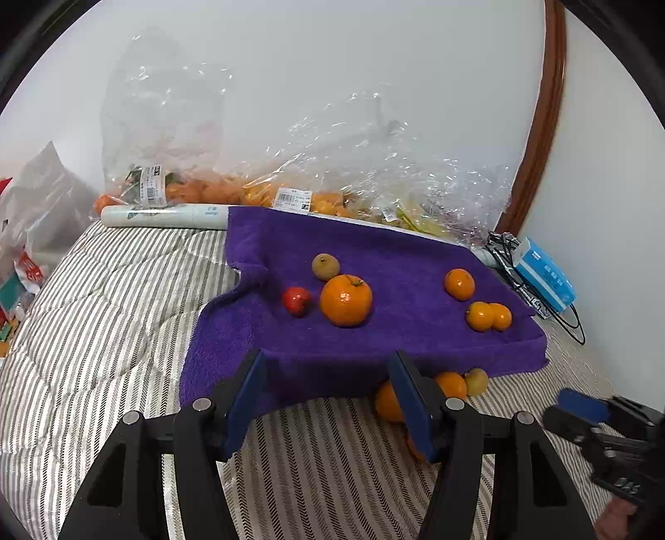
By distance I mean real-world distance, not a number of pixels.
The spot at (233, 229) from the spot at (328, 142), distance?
~22.9cm
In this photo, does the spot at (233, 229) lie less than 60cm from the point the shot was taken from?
yes
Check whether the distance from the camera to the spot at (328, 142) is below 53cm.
yes
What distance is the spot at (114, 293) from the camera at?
~17.5cm
